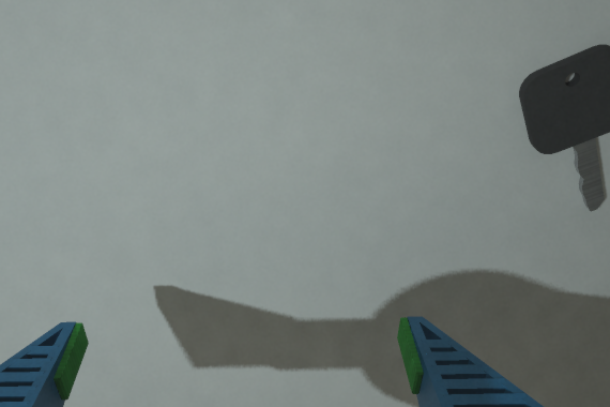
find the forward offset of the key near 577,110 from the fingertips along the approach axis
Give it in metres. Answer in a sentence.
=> Moving straight along its axis, the tool tip reaches the level of the key near 577,110 after 0.026m.
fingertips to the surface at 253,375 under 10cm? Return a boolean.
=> True
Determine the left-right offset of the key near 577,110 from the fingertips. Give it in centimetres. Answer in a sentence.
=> Measured sideways from the fingers, the position of the key near 577,110 is 9.7cm to the right.
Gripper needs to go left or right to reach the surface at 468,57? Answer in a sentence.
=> Relative to my fingers, the surface at 468,57 is on my right.
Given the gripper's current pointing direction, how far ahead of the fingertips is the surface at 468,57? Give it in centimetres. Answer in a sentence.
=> The forward offset of the surface at 468,57 from the gripper's fingertips along the approach axis is 2.9cm.
